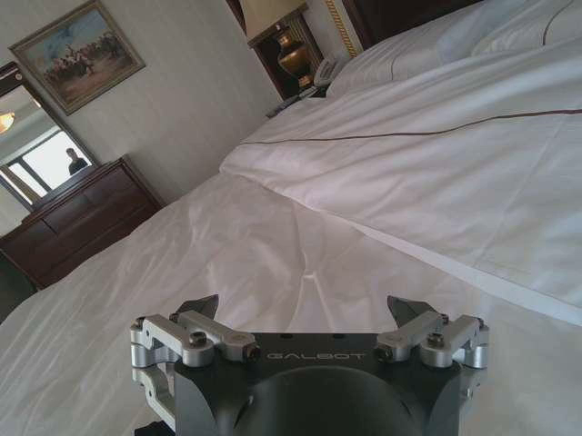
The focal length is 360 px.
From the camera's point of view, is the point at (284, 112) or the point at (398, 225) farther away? point at (284, 112)
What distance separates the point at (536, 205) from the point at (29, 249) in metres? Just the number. 3.24
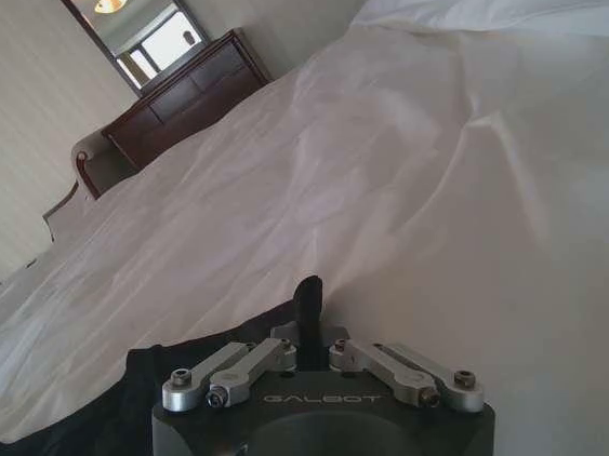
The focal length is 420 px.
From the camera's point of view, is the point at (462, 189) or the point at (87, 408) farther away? point at (87, 408)
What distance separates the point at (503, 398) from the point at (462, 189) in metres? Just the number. 0.12
